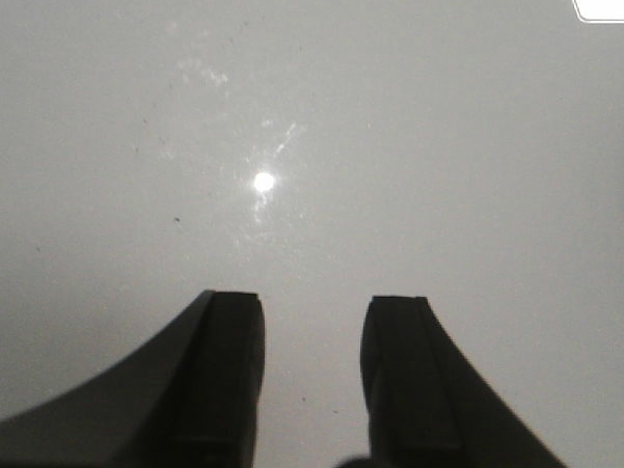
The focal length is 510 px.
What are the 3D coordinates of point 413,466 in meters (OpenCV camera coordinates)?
(0.014, 0.032, 0.072)

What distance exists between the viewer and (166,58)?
335mm

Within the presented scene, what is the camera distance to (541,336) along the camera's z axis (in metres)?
0.26

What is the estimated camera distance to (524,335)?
10.22 inches

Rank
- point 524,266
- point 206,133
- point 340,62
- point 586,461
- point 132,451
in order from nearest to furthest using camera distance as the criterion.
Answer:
point 132,451 < point 586,461 < point 524,266 < point 206,133 < point 340,62

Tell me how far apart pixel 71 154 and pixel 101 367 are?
0.426 feet

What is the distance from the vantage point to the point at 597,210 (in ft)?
0.95

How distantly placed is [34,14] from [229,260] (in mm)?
236

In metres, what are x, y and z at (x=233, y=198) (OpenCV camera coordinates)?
(-0.045, -0.020, 0.291)

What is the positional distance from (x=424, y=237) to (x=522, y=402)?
94mm

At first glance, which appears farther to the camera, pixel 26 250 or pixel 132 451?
pixel 26 250

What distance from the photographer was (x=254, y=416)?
9.4 cm

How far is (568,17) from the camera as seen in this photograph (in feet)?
1.17

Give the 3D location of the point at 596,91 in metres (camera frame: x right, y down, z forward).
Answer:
(0.184, -0.092, 0.327)

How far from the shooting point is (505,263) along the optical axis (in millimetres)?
276

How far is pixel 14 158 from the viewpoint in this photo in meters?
0.30

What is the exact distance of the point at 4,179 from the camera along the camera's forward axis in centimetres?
29.6

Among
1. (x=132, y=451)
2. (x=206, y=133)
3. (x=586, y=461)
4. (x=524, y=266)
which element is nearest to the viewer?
(x=132, y=451)

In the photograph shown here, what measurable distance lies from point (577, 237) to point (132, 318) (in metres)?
0.24

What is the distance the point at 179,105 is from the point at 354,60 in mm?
119

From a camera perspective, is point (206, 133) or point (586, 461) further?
point (206, 133)

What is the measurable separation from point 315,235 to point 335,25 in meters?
0.16

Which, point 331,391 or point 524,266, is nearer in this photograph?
point 331,391
